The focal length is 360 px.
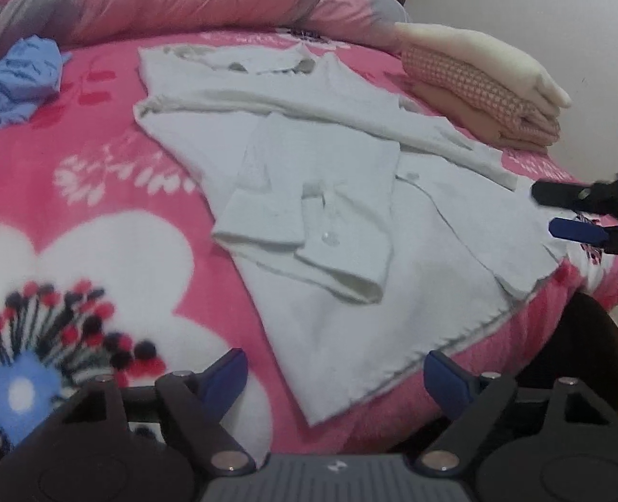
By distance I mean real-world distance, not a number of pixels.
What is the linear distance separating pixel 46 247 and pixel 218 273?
4.24 inches

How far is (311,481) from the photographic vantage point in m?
0.053

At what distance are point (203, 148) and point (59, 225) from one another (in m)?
0.126

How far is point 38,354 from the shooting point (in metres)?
0.122

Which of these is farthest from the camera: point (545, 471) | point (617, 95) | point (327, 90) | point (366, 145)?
point (617, 95)

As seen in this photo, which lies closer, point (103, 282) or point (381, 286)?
point (103, 282)

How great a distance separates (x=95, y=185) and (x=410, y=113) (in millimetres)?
384

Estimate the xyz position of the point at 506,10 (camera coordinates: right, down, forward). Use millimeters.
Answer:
(875, -1136, 1178)

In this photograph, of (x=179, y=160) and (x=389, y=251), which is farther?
(x=179, y=160)

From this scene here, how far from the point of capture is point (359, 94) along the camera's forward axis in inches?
19.04

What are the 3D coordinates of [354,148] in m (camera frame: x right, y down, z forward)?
(0.041, -0.096, 0.320)

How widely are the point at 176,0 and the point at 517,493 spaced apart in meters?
0.772

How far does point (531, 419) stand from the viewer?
7.3 centimetres

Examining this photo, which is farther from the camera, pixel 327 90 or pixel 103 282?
pixel 327 90

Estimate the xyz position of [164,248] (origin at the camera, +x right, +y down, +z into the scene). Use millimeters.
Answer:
(-81, -2, 189)

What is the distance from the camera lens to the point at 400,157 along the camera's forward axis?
13.35 inches

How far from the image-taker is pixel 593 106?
96.3cm

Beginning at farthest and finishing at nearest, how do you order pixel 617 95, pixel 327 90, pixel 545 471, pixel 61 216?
pixel 617 95, pixel 327 90, pixel 61 216, pixel 545 471

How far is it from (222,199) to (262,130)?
4.70 inches

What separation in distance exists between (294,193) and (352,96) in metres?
0.307

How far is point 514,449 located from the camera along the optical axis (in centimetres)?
5.3

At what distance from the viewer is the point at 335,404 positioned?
14.8cm

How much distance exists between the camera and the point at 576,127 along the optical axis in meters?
1.056
